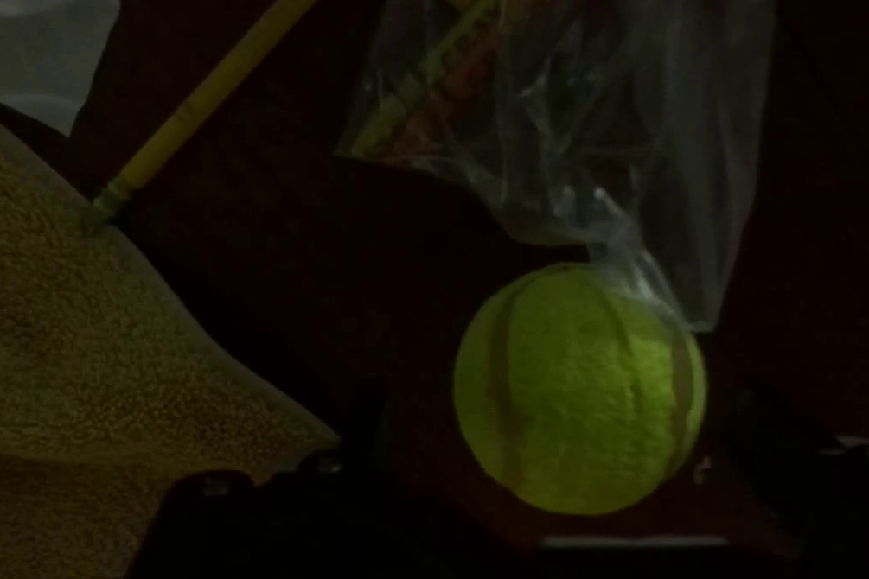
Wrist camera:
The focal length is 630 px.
Does the tennis ball appear somewhere other than left of the photo's centre? Answer: yes
Which way should the tennis ball slide to reach the farther side edge of the photo, left or right? Answer: left
For a person standing where the camera is and facing the same way, which hand, right or left, is farther from the tan towel @ (48, 346)? Answer: right
